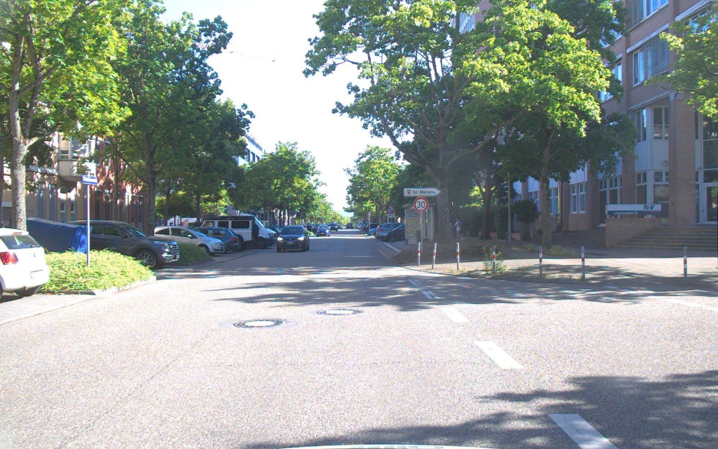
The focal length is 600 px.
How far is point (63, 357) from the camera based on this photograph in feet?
23.3

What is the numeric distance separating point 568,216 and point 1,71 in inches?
1590

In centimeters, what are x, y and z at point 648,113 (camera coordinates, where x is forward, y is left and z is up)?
(3477, -1632, 587)

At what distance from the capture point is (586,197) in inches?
1722

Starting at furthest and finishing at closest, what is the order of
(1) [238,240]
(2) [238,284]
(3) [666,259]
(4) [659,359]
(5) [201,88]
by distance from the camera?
(1) [238,240] > (5) [201,88] > (3) [666,259] > (2) [238,284] > (4) [659,359]

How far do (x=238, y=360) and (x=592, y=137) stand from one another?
22863mm

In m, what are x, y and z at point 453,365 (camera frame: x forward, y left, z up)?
(6.39, -0.94, -1.46)

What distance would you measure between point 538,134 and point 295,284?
19985mm

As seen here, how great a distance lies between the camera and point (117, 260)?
56.1 ft

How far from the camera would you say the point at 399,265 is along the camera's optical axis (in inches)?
912

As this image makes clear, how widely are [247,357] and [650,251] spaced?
2358 cm

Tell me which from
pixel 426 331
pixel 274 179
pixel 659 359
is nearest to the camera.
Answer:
pixel 659 359

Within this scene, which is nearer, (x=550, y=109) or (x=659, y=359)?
(x=659, y=359)

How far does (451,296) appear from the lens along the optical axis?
484 inches

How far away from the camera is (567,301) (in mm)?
11482

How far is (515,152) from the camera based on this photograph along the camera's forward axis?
28453 mm

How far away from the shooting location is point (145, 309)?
11.2m

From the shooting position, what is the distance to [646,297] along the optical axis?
39.3ft

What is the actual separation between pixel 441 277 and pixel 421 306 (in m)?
6.70

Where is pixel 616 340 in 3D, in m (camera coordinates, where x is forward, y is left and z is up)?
(7.62, -3.18, -1.44)

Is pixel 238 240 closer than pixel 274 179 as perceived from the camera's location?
Yes

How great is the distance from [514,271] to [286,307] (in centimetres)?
936
